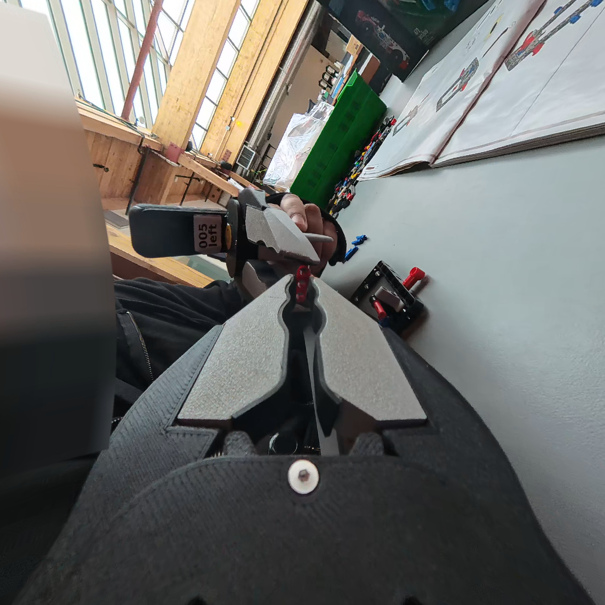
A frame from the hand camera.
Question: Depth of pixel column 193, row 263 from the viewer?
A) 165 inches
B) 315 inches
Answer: A

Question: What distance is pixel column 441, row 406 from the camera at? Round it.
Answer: 3 inches.

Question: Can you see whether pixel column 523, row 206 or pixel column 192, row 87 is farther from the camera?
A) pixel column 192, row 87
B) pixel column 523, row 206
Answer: A

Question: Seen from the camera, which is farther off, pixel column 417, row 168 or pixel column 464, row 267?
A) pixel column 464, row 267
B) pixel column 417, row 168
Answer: B

